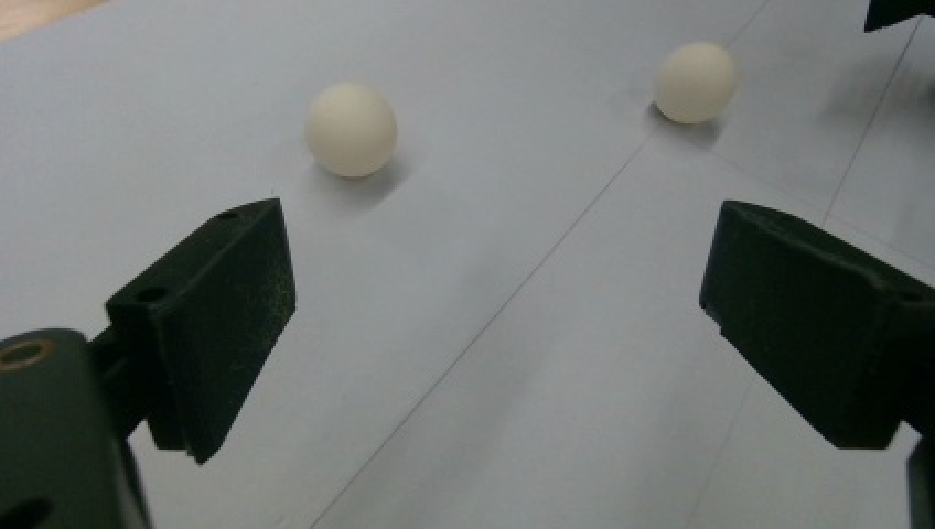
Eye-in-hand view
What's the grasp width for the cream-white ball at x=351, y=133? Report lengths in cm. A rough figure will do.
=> 4
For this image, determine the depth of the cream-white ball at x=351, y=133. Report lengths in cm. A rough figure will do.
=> 20
